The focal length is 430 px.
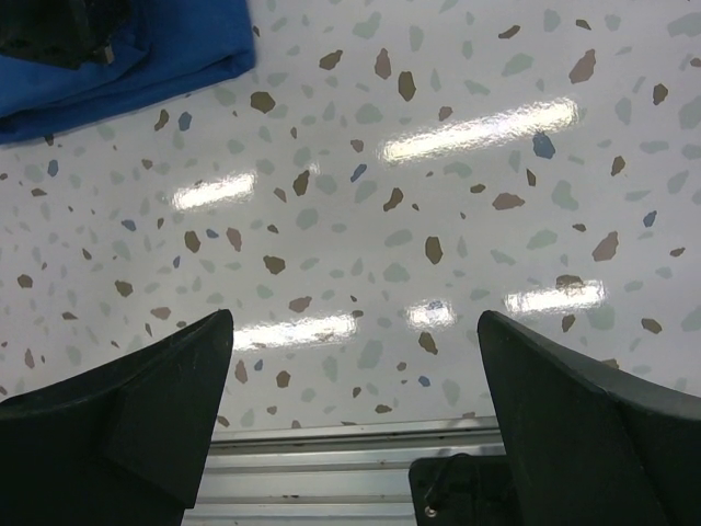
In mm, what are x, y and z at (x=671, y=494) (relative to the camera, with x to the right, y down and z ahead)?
(45, 32, 61)

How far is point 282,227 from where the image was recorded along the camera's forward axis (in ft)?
1.120

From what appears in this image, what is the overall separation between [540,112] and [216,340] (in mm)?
259

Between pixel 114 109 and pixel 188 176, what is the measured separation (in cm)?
8.2

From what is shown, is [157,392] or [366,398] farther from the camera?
[366,398]

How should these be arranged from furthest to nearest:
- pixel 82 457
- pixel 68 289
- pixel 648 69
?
pixel 68 289
pixel 648 69
pixel 82 457

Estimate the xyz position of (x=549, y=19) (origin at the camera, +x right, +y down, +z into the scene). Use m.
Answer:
(0.124, -0.163, 0.277)

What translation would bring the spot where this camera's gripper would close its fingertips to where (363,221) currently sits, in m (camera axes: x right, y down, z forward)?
(0.004, -0.054, 0.176)

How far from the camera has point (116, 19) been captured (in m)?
0.279

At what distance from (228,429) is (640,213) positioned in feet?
1.199

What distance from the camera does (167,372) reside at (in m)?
0.098

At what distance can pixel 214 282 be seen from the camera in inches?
14.30

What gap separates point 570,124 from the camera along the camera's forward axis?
0.283m

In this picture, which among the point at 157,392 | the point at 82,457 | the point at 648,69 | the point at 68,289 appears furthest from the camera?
the point at 68,289

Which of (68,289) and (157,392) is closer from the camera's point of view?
(157,392)

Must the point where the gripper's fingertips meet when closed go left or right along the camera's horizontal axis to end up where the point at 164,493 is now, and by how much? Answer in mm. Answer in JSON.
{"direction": "left", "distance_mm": 43}

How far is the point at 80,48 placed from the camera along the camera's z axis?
0.234 m

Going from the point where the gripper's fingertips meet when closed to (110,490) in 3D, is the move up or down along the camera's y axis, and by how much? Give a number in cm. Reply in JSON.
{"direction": "down", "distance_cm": 2.2}

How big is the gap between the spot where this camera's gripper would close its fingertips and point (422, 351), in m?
0.190

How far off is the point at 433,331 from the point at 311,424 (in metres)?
0.131

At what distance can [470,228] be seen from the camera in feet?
1.007

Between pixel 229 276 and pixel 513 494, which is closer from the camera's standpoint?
pixel 513 494

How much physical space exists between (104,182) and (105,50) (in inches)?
6.39

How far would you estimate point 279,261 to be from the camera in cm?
34.6

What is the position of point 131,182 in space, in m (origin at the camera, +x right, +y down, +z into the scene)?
(-0.197, -0.076, 0.371)

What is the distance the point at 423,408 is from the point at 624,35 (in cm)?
28.8

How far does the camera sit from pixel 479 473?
12.84 inches
